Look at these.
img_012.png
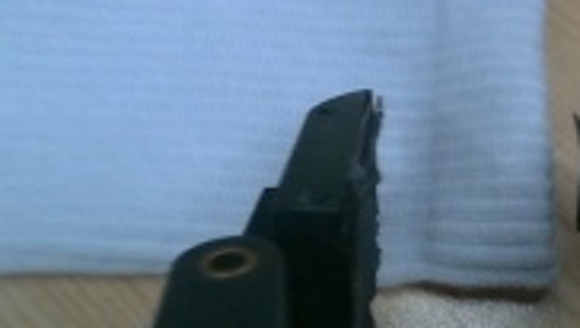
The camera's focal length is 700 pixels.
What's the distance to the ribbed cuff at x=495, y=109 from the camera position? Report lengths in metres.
0.099
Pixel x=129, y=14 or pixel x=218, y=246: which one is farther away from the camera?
pixel x=129, y=14
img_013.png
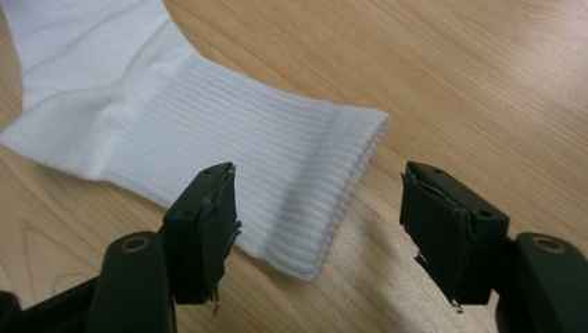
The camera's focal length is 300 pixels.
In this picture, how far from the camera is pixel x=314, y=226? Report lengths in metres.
0.111
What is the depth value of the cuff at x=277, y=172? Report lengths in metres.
0.128
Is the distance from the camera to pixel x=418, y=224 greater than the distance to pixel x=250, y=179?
No.
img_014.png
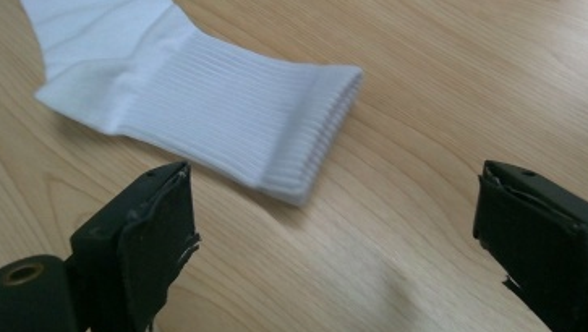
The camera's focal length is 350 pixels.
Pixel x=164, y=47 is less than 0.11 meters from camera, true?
No.
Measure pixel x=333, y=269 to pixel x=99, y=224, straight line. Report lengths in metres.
0.100
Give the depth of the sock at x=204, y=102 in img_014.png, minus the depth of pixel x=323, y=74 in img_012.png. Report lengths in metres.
0.054
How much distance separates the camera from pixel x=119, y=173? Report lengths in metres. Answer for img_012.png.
0.126
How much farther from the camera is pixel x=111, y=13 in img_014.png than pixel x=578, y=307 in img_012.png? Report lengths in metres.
0.108
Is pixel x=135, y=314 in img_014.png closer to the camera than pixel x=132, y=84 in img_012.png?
Yes.
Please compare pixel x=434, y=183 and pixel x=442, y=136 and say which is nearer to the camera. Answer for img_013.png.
pixel x=434, y=183
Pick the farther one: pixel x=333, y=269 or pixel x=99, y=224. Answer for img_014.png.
pixel x=333, y=269
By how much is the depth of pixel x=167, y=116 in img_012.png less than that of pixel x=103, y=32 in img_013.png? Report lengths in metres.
0.031
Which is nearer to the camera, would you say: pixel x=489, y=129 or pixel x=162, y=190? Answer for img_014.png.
pixel x=162, y=190
